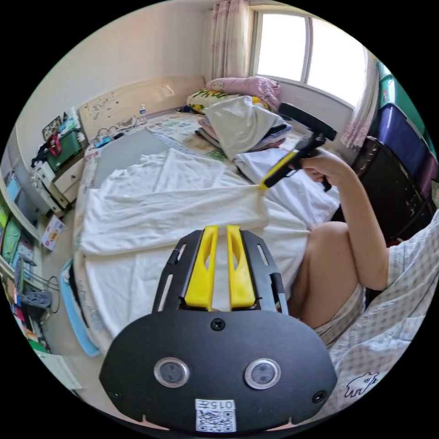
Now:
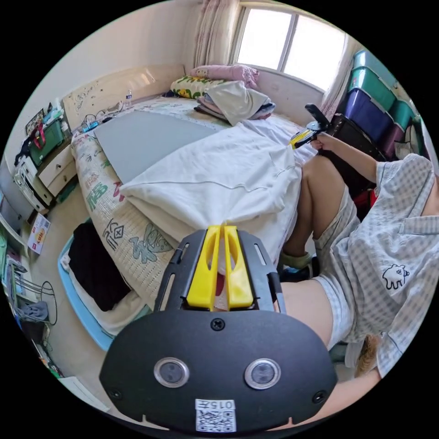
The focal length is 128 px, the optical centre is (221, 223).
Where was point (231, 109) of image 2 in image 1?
[229, 136]
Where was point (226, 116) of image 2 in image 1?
[222, 146]
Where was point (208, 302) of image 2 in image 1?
on the gripper
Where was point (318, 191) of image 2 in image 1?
[317, 283]
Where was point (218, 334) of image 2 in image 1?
on the gripper
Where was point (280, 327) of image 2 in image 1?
on the gripper
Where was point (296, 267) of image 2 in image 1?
hidden
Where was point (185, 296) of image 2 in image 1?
on the gripper
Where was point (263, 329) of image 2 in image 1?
on the gripper
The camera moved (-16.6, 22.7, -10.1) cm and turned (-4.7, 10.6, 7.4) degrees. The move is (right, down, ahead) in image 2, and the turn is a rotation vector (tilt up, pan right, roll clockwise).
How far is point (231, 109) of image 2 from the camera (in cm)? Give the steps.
In image 1: (229, 136)
Lens distortion: too large to triangulate
Depth ≈ 56.9 cm
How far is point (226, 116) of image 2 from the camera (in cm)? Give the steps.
In image 1: (222, 146)
Lens distortion: too large to triangulate
Depth ≈ 58.9 cm
